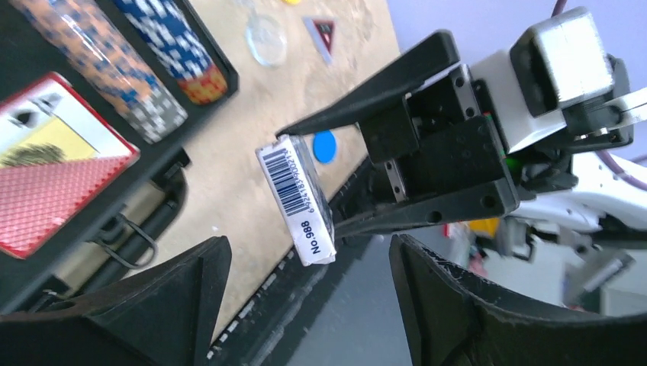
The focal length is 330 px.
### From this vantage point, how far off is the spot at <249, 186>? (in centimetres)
38.4

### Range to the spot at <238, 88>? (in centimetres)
30.4

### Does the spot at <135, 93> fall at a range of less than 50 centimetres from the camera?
Yes.

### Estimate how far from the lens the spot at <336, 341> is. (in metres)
0.511

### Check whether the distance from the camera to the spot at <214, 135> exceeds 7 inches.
Yes.

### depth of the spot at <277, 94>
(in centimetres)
41.3

